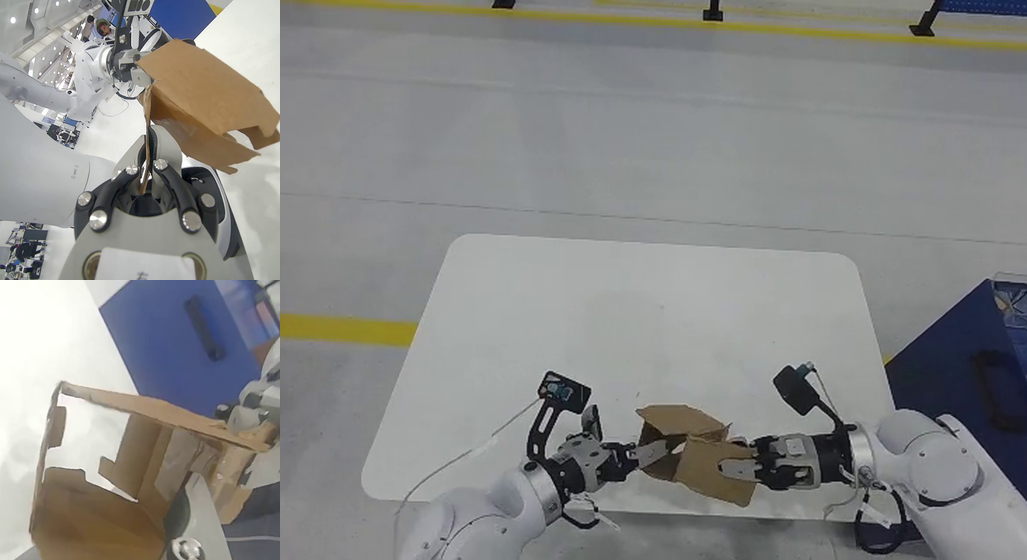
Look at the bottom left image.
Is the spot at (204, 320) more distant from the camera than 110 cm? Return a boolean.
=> false
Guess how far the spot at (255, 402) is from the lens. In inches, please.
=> roughly 10.2 in
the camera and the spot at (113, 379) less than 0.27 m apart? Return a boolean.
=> false
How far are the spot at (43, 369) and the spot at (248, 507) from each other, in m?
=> roughly 0.712 m
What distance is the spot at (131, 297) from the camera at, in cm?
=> roughly 75.0 cm
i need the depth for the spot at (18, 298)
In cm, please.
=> roughly 47.4 cm
